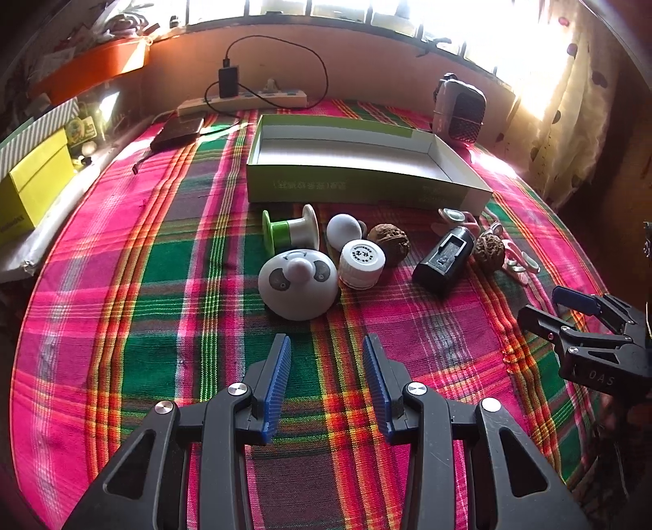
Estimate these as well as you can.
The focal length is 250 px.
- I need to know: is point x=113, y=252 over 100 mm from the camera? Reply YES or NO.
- YES.
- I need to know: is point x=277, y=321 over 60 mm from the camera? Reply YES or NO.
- YES.
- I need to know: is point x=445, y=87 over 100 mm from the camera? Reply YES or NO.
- YES.
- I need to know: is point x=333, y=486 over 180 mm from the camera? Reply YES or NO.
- NO.
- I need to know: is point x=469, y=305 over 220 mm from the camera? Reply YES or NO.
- NO.
